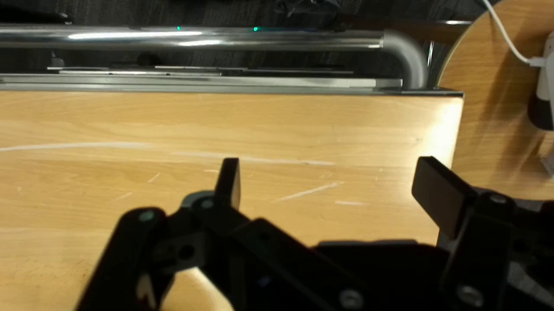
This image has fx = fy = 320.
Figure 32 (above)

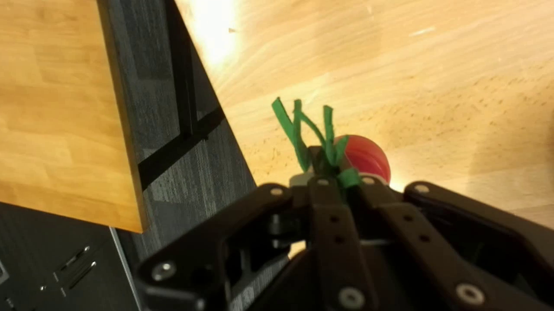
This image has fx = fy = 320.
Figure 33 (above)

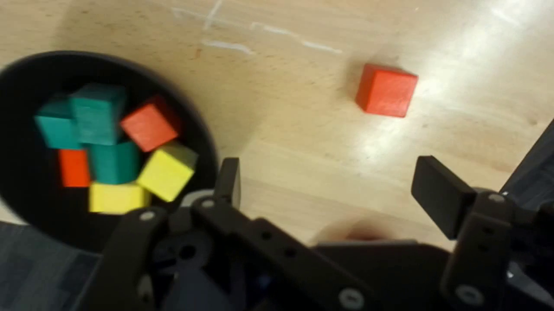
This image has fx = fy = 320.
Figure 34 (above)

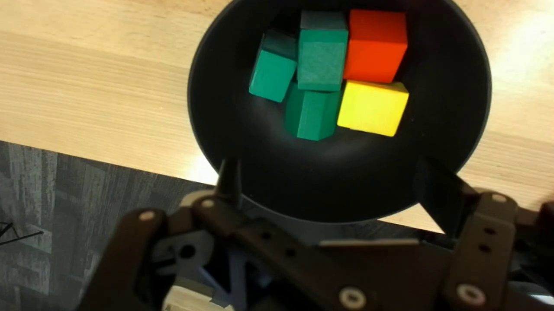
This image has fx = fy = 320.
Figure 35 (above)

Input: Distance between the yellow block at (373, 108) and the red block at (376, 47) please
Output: about 39 mm
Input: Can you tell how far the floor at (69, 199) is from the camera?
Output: about 1622 mm
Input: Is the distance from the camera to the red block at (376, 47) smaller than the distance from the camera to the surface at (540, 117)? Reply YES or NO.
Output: YES
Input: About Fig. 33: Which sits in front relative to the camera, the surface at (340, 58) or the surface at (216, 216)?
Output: the surface at (216, 216)
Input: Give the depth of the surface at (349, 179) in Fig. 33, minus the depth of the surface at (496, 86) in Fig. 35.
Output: -91 mm
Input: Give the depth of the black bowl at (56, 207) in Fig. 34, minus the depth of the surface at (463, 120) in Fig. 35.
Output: 90 mm
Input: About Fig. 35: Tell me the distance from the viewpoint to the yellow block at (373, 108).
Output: about 208 mm
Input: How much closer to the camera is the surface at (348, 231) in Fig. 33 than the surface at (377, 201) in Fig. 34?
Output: 250 mm
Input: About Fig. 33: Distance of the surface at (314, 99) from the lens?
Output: about 299 mm
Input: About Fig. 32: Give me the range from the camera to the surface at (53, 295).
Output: about 408 mm
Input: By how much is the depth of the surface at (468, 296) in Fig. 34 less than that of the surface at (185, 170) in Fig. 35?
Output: 256 mm
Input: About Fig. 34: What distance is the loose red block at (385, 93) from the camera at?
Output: about 262 mm
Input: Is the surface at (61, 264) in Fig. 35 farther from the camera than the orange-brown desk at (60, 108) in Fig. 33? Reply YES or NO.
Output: YES
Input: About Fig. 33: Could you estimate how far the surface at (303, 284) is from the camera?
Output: about 79 mm
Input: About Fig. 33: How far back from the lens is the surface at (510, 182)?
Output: about 275 mm
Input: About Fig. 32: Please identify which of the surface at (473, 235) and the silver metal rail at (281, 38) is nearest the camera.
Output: the surface at (473, 235)
